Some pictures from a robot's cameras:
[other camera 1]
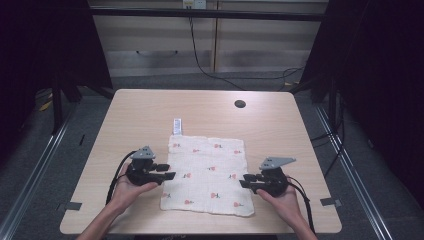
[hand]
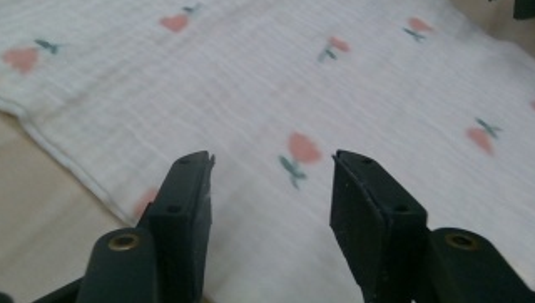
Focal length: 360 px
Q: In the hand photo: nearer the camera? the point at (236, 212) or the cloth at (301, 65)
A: The point at (236, 212) is closer to the camera.
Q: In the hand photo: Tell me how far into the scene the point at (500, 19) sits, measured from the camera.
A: I'd estimate 11.9 inches.
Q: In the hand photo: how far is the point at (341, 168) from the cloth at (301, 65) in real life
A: Around 4.7 inches, point to point.
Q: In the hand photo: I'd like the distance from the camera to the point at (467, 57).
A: Roughly 10.2 inches.
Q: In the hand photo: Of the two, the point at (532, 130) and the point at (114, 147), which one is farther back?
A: The point at (532, 130) lies farther out.
